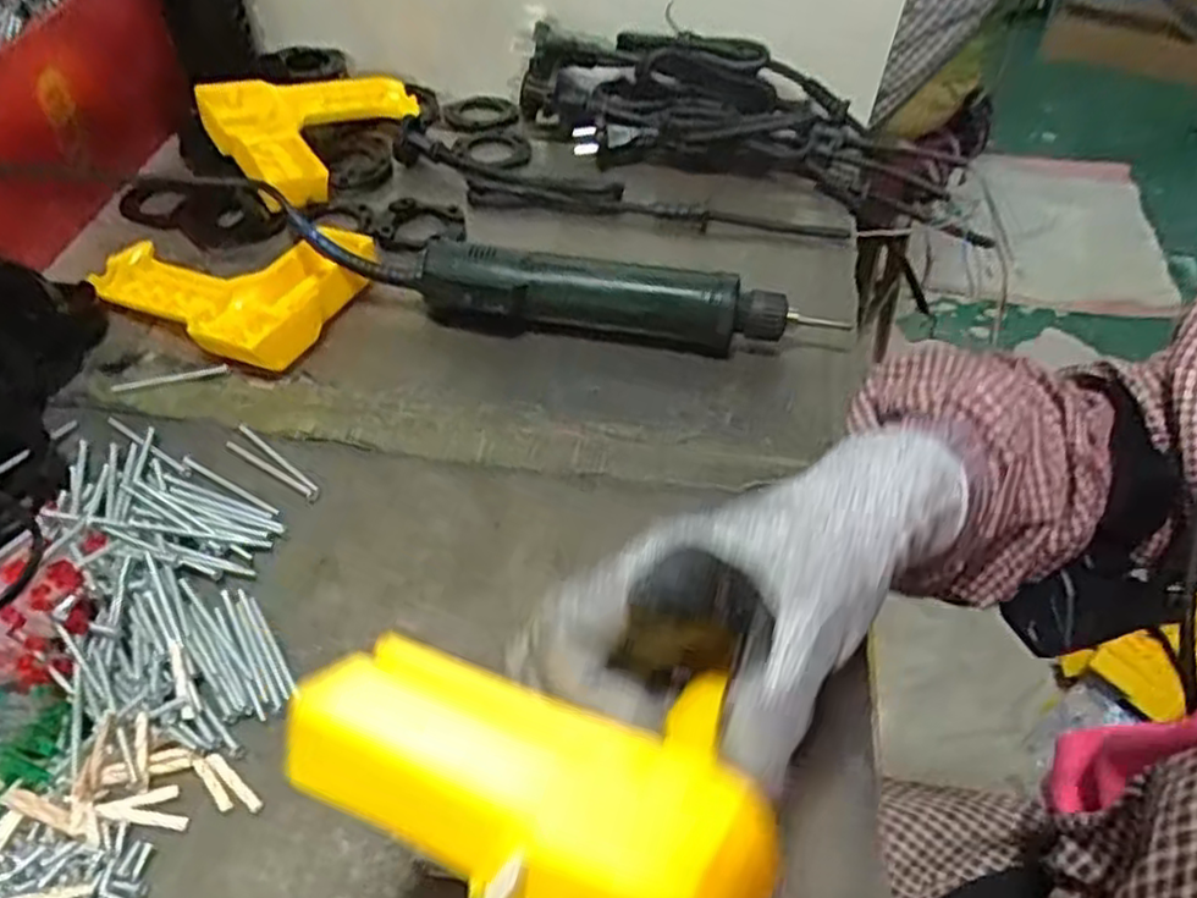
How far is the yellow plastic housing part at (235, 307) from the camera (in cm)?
51.5
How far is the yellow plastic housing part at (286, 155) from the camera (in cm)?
60.7
